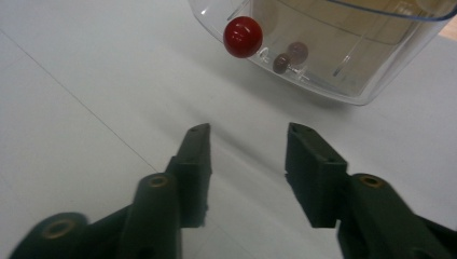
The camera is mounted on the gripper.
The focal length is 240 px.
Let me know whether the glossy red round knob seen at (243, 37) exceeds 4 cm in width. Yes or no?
No.
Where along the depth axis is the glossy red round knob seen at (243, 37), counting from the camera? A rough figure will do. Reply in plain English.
The depth is 10 cm.
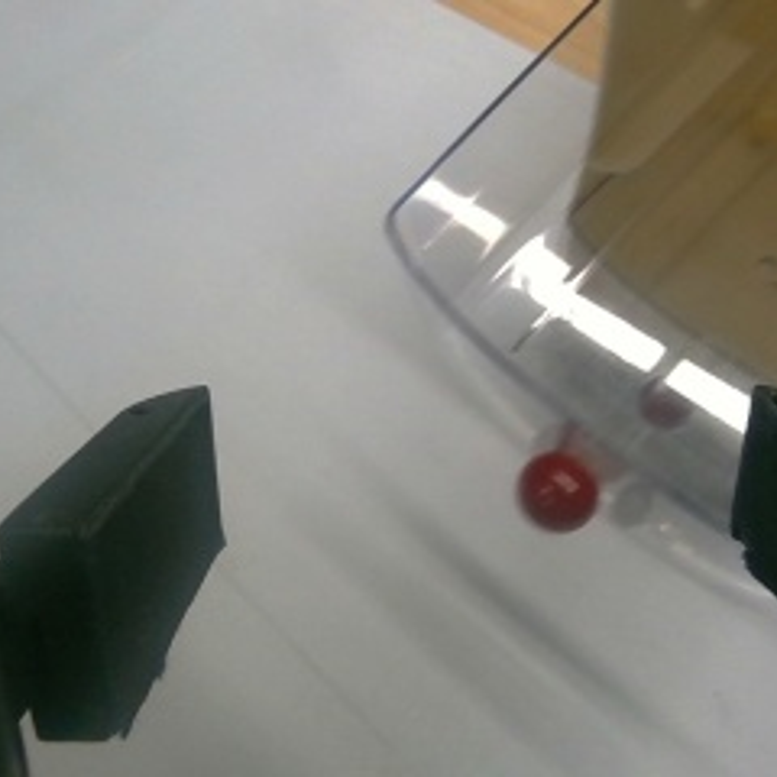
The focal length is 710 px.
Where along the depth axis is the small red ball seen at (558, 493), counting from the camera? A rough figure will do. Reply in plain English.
The depth is 14 cm.
